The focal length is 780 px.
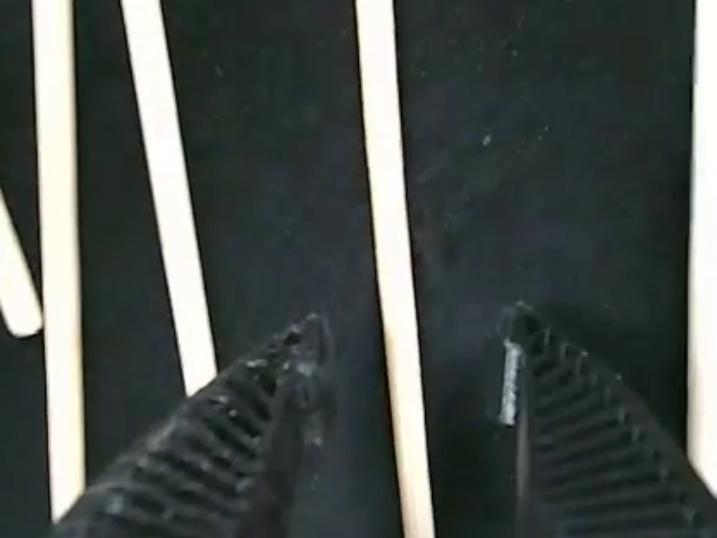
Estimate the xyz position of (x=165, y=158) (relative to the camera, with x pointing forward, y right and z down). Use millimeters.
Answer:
(136, -33, -19)

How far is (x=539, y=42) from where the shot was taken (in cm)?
13.1

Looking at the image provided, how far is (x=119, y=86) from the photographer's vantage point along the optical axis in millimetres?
134

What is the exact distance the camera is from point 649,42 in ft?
0.429

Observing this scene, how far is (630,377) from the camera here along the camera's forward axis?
0.473 feet

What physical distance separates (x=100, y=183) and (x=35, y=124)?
0.014 metres

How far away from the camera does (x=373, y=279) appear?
0.462ft

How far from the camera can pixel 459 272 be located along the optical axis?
0.141 meters

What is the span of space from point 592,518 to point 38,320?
100mm

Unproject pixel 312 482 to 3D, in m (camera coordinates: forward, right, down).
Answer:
(0.149, -0.009, 0.040)

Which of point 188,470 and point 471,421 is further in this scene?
point 471,421

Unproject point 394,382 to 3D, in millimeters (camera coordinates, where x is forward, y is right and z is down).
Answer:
(143, 7, 21)

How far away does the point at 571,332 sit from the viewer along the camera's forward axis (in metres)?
0.143

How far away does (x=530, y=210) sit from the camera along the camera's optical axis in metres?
0.138

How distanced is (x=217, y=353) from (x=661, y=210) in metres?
0.084

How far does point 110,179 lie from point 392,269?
5.2 cm

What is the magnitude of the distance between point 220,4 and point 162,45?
0.040 feet

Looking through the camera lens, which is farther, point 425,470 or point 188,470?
point 425,470

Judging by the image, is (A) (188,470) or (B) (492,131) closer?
(A) (188,470)

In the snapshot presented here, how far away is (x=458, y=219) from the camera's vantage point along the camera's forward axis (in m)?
0.138
